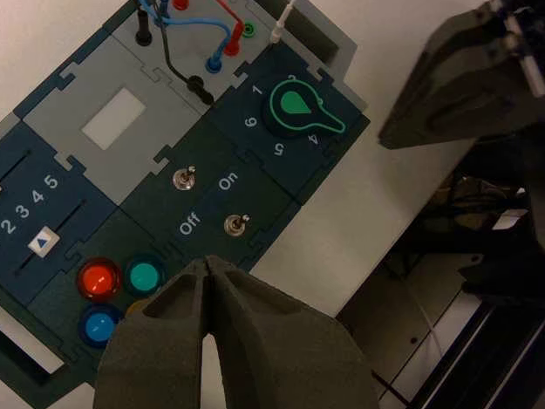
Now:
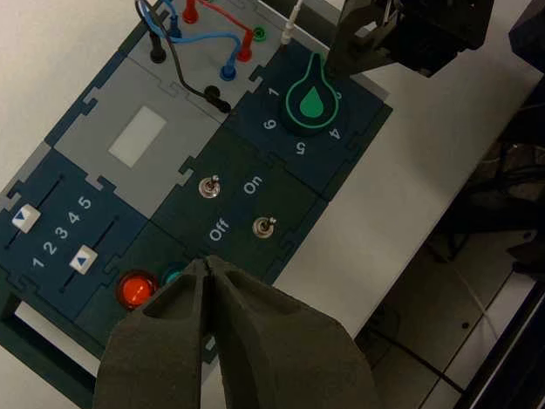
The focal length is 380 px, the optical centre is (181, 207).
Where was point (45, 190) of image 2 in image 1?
[9, 164]
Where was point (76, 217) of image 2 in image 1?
[40, 196]
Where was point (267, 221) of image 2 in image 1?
[239, 219]
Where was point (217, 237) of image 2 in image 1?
[187, 231]
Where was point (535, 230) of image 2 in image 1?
[482, 254]
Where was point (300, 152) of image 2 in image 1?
[278, 153]
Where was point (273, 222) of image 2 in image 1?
[245, 220]
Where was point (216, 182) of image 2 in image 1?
[192, 174]
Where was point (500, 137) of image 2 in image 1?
[461, 162]
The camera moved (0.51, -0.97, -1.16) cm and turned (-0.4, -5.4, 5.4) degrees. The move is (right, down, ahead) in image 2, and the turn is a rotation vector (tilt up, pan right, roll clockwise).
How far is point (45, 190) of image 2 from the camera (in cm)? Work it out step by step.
In image 1: (9, 164)
Lens distortion: small
Without the rotation = (9, 164) rotated by (0.4, 5.4, -5.4) degrees = (47, 177)
Parallax in y = 177 - 190 = -13 px
Pixels from centre = 177 - 207 = -30 px
Depth = (focal length × move down - pixels from centre × move ahead) / parallax = (380 × (-0.97) - (-30) × (-1.16)) / (-13) = (-368.6 - 34.8) / (-13) = -403.4 / (-13) = 31.0 cm
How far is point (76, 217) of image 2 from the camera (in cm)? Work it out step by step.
In image 1: (40, 196)
Lens distortion: small
Without the rotation = (40, 196) rotated by (0.4, 5.4, -5.4) degrees = (79, 205)
Parallax in y = 205 - 217 = -12 px
Pixels from centre = 205 - 207 = -2 px
Depth = (focal length × move down - pixels from centre × move ahead) / parallax = (380 × (-0.97) - (-2) × (-1.16)) / (-12) = (-368.6 - 2.32) / (-12) = -370.92 / (-12) = 30.9 cm
